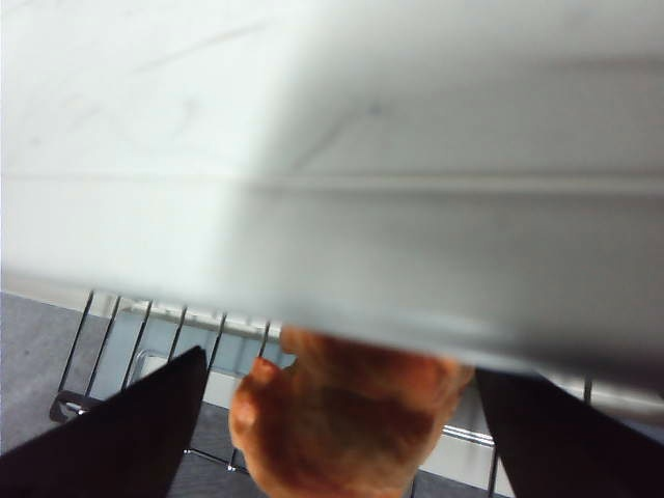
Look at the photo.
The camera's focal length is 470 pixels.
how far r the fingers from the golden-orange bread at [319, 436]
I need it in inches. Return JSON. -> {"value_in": 0.8}
